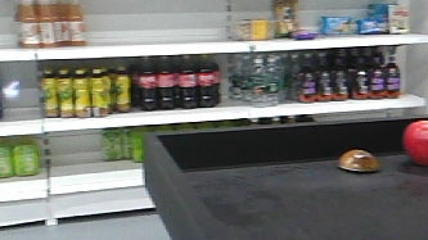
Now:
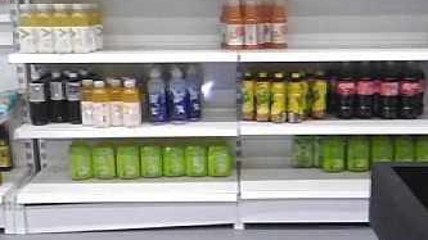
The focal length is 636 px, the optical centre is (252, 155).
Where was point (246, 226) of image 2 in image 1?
[58, 221]
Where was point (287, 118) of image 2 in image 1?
[92, 113]
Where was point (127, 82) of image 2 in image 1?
out of view
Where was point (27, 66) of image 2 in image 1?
out of view
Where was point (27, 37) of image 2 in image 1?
out of view
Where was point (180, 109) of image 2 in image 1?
out of view
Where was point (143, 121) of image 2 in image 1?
out of view
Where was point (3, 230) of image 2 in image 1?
out of view
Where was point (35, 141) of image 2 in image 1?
out of view
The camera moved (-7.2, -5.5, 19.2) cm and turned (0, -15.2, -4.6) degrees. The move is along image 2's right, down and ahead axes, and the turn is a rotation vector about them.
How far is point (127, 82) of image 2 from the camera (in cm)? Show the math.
Match in image 1: out of view, so can't triangulate
Depth by eye ≈ 255.5 cm
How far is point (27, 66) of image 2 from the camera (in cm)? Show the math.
Match in image 1: out of view, so can't triangulate
Depth by eye ≈ 266.1 cm
